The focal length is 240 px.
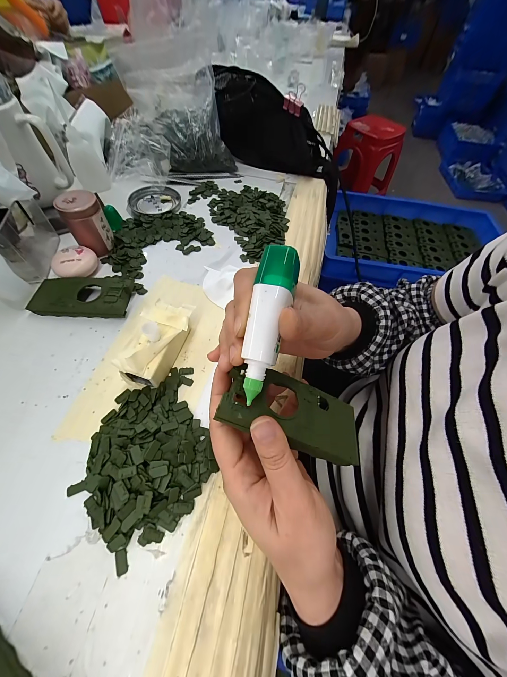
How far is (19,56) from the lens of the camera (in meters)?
0.391

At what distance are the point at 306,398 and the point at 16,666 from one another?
23.2 centimetres

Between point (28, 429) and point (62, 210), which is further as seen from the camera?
point (62, 210)

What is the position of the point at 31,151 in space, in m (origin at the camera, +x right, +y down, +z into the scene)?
(-0.295, -0.247, 0.325)

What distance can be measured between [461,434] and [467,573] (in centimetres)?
7.9

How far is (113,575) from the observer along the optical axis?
16.8cm

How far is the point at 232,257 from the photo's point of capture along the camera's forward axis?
0.342 m

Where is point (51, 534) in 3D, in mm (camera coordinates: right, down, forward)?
(-146, 142, 177)

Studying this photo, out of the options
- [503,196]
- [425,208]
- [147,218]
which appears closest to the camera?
[147,218]

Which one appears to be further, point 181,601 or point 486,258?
point 486,258

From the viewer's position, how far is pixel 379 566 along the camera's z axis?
177mm

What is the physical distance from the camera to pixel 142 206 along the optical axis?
39.8cm

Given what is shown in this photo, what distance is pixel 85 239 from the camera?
0.307 meters

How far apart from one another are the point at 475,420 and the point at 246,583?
19.2cm

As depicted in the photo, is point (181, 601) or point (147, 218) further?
point (147, 218)

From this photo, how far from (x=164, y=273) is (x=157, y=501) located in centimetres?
25.0

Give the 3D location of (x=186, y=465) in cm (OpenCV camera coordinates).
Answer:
(-5.5, 10.3, 19.8)

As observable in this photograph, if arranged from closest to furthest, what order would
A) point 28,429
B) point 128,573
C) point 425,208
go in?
point 128,573
point 28,429
point 425,208

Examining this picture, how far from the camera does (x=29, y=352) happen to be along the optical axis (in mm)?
250

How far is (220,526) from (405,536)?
0.451ft

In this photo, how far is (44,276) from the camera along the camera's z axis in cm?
29.5

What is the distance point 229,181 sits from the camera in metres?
0.448

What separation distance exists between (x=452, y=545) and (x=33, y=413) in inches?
13.22
